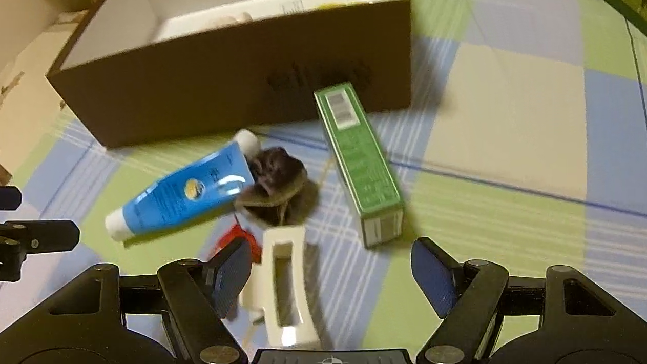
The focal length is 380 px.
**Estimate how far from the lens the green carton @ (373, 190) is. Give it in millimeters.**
Looks like 243 mm.

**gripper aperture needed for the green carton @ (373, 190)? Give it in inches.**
Maybe 1.2 in.

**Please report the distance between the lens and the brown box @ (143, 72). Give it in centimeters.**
Somewhere near 29.8 cm.

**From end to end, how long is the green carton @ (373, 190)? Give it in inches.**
That's around 4.9 in.

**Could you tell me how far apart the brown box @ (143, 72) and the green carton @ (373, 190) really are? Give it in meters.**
My estimate is 0.218 m.

